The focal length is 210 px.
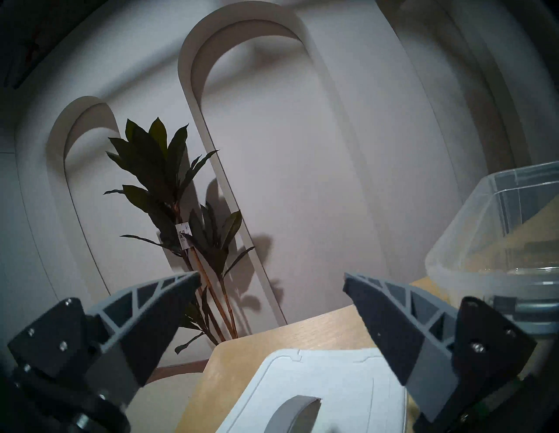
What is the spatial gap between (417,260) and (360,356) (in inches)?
46.62

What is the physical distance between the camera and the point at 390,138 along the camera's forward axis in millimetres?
1108

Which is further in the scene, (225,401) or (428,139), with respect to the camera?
(428,139)

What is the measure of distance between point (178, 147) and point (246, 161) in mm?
504

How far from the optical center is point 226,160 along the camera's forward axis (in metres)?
1.377

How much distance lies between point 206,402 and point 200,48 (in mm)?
1808

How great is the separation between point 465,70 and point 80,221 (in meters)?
3.238

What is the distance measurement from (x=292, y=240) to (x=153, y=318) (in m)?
1.343

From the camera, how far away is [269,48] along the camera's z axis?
127.3cm

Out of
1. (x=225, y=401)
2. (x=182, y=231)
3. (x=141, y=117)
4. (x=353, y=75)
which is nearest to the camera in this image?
(x=225, y=401)

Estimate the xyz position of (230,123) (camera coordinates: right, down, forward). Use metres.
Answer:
(-0.294, -0.598, 1.347)

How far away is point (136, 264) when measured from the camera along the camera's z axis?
1.506 m

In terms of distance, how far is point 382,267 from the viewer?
4.460 ft

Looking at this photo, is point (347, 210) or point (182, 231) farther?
point (347, 210)

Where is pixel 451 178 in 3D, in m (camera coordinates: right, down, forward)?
(1.019, -0.214, 1.103)

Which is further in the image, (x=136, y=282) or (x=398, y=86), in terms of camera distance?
(x=136, y=282)

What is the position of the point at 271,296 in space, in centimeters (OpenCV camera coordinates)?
(-2.9, 52.6, 135.0)

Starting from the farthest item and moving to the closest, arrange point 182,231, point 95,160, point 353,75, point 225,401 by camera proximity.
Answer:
point 95,160, point 353,75, point 182,231, point 225,401

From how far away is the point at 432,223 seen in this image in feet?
3.769

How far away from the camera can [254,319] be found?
51.12 inches

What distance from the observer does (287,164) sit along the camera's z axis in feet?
4.416

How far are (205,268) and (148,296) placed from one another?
3.818ft

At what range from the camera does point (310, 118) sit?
51.24 inches
